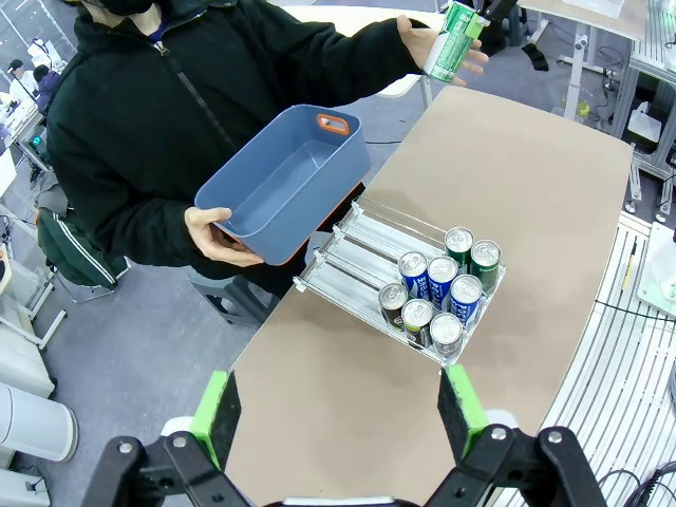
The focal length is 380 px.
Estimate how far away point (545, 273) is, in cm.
70.3
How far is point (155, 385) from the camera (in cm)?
181.9
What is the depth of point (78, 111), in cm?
53.6
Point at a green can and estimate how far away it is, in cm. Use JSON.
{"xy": [484, 263], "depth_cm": 60.5}
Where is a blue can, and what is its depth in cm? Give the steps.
Pixel: (466, 287)
Endpoints: (451, 299), (479, 299)
Size in the image = 479 − 451 = 28 px
True size ≈ 4.5 cm
Distance from the camera = focal length × true size / size in the image = 380 × 4.5 / 28 = 61.1 cm
